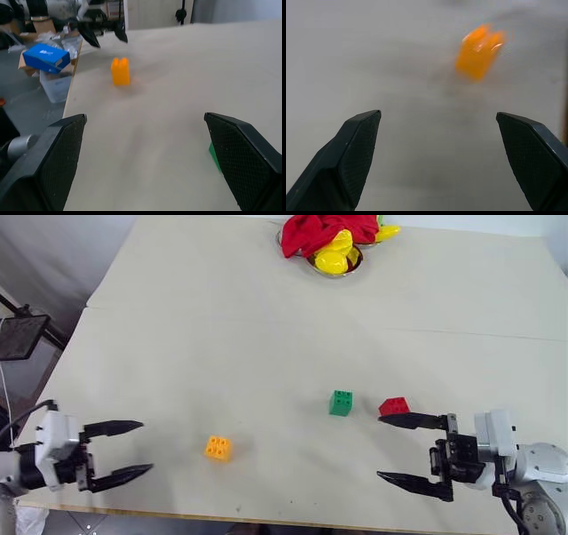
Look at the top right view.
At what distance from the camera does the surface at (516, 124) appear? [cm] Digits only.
8
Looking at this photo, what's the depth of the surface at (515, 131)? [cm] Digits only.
8
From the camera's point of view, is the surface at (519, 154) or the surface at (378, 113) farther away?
surface at (378, 113)
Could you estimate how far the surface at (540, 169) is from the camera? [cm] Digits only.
6
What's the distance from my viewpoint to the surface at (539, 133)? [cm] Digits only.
7
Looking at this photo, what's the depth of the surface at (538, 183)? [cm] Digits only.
6
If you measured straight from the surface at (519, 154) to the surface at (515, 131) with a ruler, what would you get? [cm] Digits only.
1
